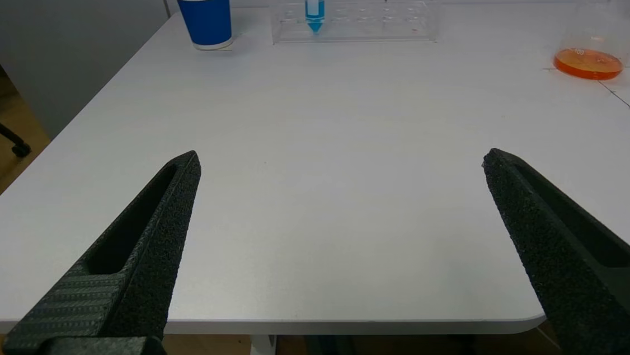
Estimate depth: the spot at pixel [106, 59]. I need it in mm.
Approx. 833 mm.
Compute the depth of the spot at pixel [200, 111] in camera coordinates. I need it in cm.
Approx. 38.9 cm.
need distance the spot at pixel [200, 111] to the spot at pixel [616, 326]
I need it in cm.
Approx. 38.2 cm.
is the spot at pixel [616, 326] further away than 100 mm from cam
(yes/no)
No.
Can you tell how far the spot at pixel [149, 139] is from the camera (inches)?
Approx. 14.0 in.
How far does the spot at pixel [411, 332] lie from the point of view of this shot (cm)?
Approx. 21.2 cm.
